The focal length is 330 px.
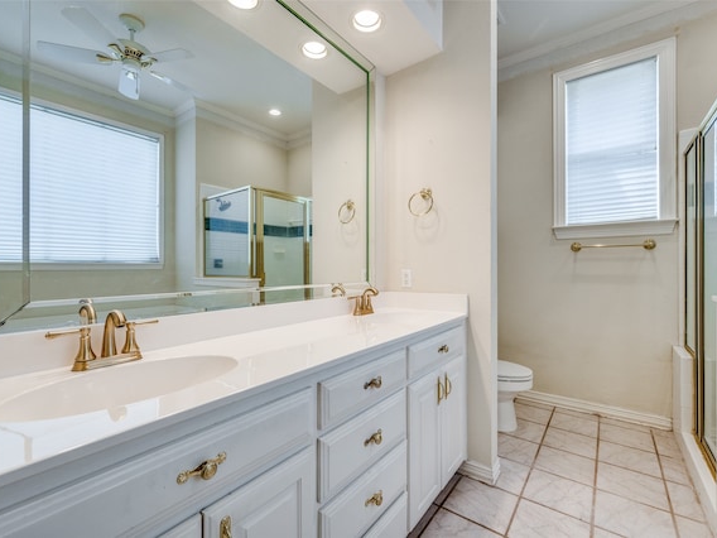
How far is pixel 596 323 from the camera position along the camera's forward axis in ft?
7.76

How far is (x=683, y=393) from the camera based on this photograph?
1.88m

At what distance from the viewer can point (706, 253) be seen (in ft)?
5.73

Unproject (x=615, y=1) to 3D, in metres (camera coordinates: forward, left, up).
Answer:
(2.11, -1.67, 1.74)

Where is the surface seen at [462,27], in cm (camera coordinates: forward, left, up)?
(177, -56, 130)

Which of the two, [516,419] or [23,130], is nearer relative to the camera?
[23,130]

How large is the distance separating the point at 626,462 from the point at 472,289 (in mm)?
1316

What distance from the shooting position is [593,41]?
7.74ft

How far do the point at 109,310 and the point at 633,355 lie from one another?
296 centimetres

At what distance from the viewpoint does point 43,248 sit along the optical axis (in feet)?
2.98

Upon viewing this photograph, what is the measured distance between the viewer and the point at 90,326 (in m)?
0.91

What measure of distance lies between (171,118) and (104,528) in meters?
1.13

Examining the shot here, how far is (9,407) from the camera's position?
2.25 feet

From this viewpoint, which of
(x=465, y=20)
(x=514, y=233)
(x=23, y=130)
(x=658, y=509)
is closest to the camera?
(x=23, y=130)

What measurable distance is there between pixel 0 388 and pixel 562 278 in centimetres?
294

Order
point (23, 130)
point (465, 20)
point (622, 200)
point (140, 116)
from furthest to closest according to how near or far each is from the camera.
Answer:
point (622, 200) > point (465, 20) > point (140, 116) > point (23, 130)

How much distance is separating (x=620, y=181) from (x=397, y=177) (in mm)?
1658

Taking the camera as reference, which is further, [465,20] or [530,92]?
[530,92]

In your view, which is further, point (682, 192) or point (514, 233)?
point (514, 233)

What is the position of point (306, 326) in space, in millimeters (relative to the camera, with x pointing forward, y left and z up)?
(1496, 233, -259)

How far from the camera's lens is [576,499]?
153cm

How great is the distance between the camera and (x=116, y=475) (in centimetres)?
53

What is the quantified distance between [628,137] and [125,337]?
311cm
